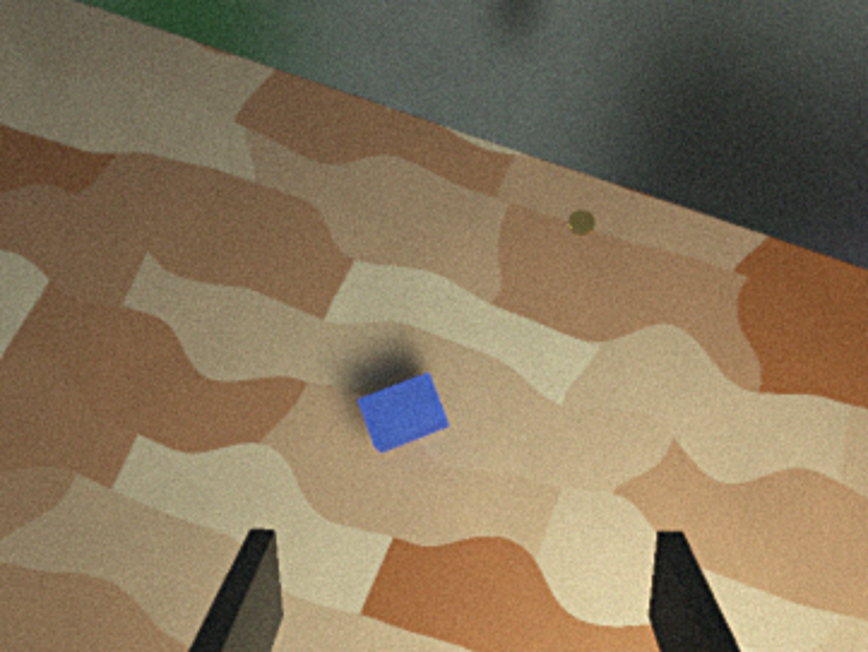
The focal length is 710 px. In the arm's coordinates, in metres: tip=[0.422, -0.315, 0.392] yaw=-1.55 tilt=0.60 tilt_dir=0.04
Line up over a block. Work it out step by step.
Block: at (402, 412)
Going straight down, the gripper lands at: (473, 545)
Offset right in the image ≈ -0.044 m
Offset up in the image ≈ 0.079 m
Image right, in the arm's axes = (cos(yaw), sin(yaw)) = (cos(-1.55), sin(-1.55)) = (0.021, -1.000)
Image up, in the arm's axes = (-sin(yaw), cos(yaw)) = (1.000, 0.021)
Move = offset right × image right + offset up × image up = -0.044 × (0.021, -1.000) + 0.079 × (1.000, 0.021) = (0.078, 0.046) m
New position = tip + move = (0.422, -0.315) + (0.078, 0.046) = (0.500, -0.269) m
Length of the move = √(0.078² + 0.046²) = 0.091 m
Lined up before the move (within 0.02 m)? 0.091 ≥ 0.02, so no
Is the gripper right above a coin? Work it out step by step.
Coin: at (583, 222)
Going straight down, the gripper lands at: (473, 545)
Offset right in the image ≈ 0.078 m
Offset up in the image ≈ 0.223 m
Image right, in the arm's axes = (cos(yaw), sin(yaw)) = (cos(-1.55), sin(-1.55)) = (0.021, -1.000)
Image up, in the arm's axes = (-sin(yaw), cos(yaw)) = (1.000, 0.021)
Move = offset right × image right + offset up × image up = 0.078 × (0.021, -1.000) + 0.223 × (1.000, 0.021) = (0.225, -0.073) m
New position = tip + move = (0.422, -0.315) + (0.225, -0.073) = (0.647, -0.388) m
Length of the move = √(0.225² + (-0.073)²) = 0.237 m
Lined up (within 0.02 m)? 0.237 ≥ 0.02, so no
